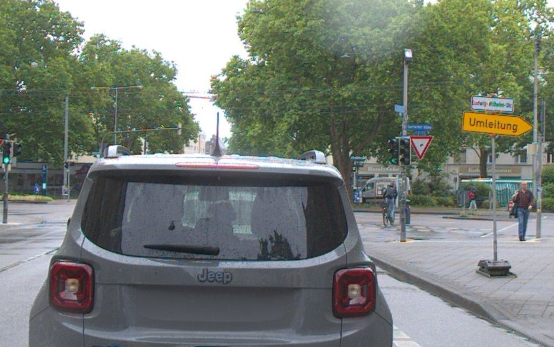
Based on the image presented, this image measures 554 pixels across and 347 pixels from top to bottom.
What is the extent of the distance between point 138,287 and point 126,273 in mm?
83

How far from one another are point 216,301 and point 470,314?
8661mm

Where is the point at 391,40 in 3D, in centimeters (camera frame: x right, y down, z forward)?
(823, -911, 6906)

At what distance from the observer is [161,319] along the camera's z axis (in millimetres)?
4131

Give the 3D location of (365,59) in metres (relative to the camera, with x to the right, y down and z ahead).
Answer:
(7.34, -9.01, 79.81)

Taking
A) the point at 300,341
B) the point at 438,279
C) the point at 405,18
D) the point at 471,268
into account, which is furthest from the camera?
the point at 405,18

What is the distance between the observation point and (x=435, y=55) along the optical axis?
233 ft

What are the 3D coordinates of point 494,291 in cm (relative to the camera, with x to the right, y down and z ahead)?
(319, 164, 1405)

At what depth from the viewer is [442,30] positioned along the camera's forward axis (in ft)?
234

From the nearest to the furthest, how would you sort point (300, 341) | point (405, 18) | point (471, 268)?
point (300, 341) → point (471, 268) → point (405, 18)

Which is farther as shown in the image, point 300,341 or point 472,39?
point 472,39

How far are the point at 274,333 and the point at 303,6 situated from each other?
2708 inches

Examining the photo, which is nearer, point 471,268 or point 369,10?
point 471,268

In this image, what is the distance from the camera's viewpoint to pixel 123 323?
429 centimetres

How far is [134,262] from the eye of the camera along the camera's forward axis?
14.1ft

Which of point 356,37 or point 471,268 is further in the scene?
point 356,37

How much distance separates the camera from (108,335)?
4.28 metres

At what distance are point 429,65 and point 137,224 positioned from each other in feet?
228

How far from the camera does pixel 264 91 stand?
235 ft

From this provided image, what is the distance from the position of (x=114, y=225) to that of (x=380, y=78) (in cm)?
7094

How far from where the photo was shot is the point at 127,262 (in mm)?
4309

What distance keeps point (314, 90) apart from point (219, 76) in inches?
321

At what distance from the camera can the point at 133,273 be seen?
4.27 m
